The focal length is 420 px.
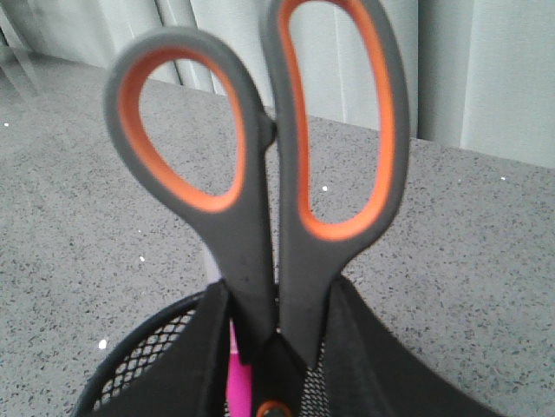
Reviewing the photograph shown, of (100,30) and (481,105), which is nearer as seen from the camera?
(481,105)

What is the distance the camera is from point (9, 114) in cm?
58.5

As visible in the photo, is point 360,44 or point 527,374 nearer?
point 527,374

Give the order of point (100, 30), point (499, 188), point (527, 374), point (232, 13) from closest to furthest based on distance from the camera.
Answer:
point (527, 374) < point (499, 188) < point (232, 13) < point (100, 30)

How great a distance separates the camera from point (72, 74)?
680 millimetres

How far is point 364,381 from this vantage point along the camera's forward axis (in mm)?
70

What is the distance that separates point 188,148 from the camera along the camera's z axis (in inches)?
16.92

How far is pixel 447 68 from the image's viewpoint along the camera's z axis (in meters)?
0.358

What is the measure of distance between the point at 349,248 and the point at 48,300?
255 millimetres

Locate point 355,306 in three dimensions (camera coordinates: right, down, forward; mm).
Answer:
(17, 24, 96)

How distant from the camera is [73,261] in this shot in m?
0.314

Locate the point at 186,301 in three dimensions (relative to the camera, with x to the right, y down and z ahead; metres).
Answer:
(-0.032, 0.034, 0.143)

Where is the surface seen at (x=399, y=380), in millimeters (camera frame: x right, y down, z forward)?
(19, 29, 69)

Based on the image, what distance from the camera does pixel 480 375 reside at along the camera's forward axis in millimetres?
205

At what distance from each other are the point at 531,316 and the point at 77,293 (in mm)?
275

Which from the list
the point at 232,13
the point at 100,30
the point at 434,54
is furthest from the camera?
the point at 100,30

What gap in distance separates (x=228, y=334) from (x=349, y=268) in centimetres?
18.6

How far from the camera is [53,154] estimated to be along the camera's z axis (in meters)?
0.464

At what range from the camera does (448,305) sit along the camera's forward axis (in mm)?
239

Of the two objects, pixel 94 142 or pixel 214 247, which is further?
pixel 94 142

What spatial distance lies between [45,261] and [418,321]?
0.265m

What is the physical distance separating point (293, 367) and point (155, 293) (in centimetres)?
18.2

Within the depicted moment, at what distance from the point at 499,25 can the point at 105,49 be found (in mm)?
563
